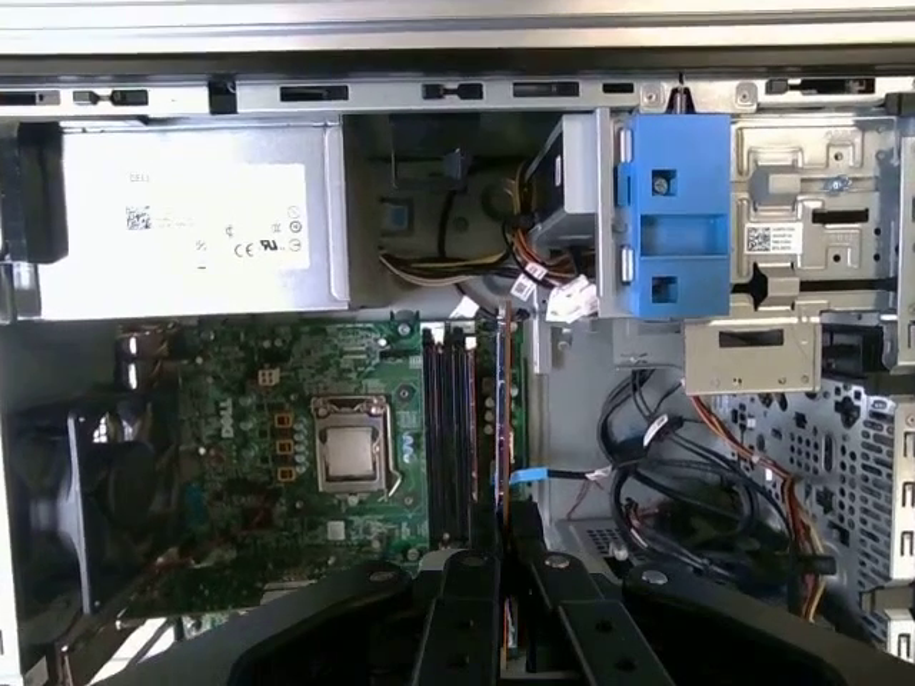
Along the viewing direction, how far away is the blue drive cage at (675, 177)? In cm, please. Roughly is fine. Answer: approximately 23 cm
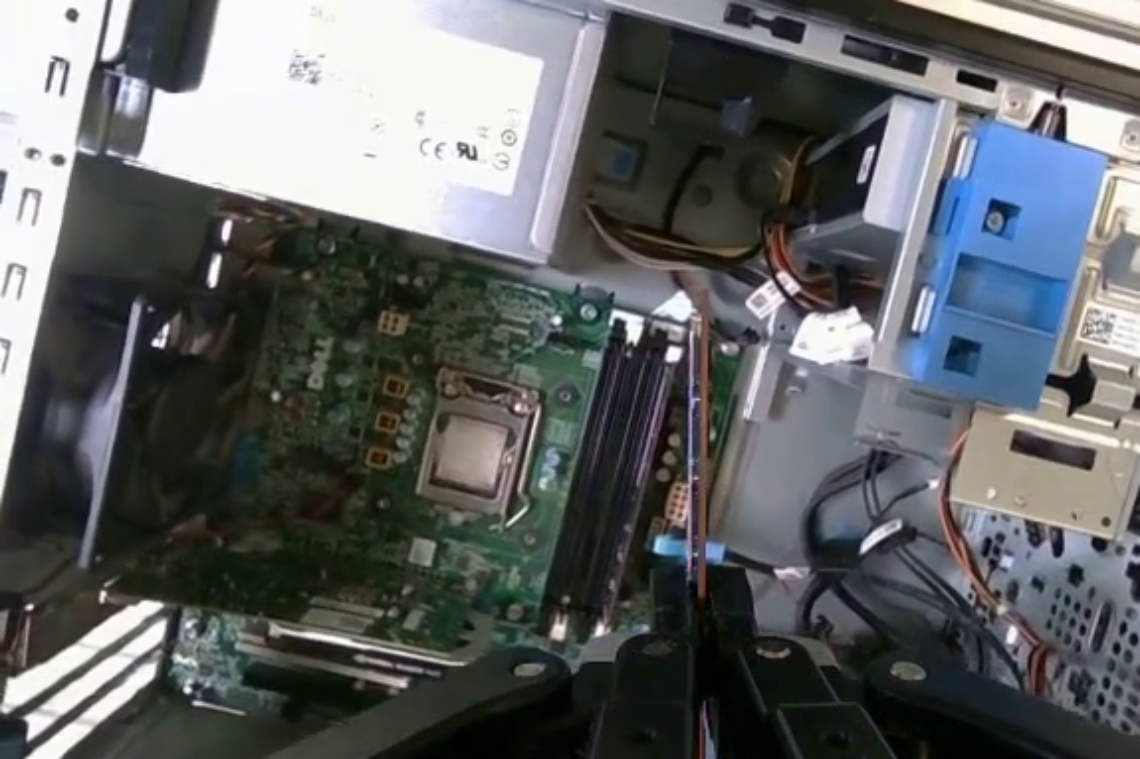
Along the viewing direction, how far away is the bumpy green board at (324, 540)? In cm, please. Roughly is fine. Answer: approximately 39 cm
